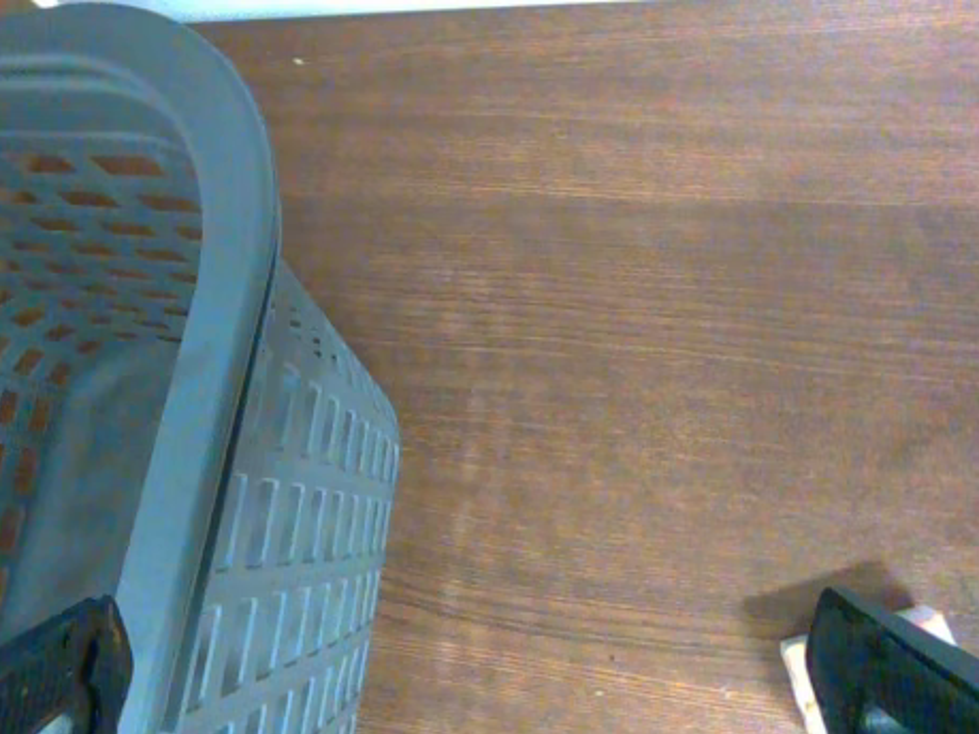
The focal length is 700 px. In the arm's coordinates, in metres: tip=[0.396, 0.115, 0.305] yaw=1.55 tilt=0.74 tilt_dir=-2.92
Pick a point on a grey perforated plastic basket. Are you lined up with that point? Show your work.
Grey perforated plastic basket: pixel (94, 417)
Where the gripper would land, going straight down: (588, 583)
Error right in the picture ≈ -0.315 m
Error up in the picture ≈ 0.101 m
Picture right, in the arm's axes = (cos(yaw), sin(yaw)) = (cos(1.55), sin(1.55)) = (0.021, 1.000)
Picture up, in the arm's axes = (-sin(yaw), cos(yaw)) = (-1.000, 0.021)
Move = error right · picture right + error up · picture up = -0.315 · (0.021, 1.000) + 0.101 · (-1.000, 0.021) = (-0.108, -0.313) m
Target = tip + move = (0.396, 0.115) + (-0.108, -0.313) = (0.288, -0.198) m
Length of the move = √((-0.108)² + (-0.313)²) = 0.331 m
Lined up (within 0.02 m)? 0.331 ≥ 0.02, so no
